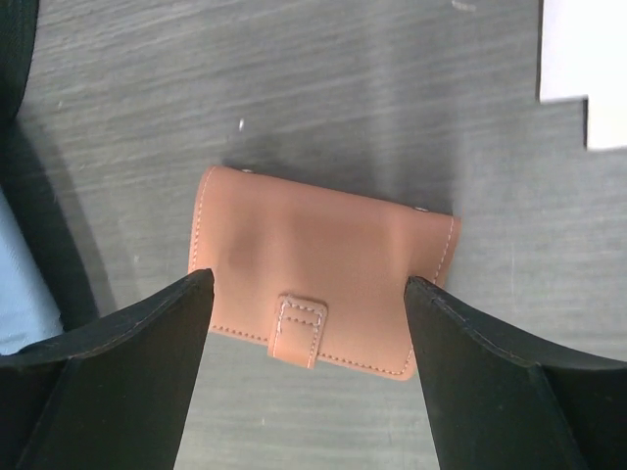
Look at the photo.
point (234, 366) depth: 203 millimeters
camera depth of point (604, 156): 138 millimeters
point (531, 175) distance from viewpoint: 145 millimeters
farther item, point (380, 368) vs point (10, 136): point (10, 136)
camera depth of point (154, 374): 98 millimeters
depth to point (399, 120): 150 millimeters
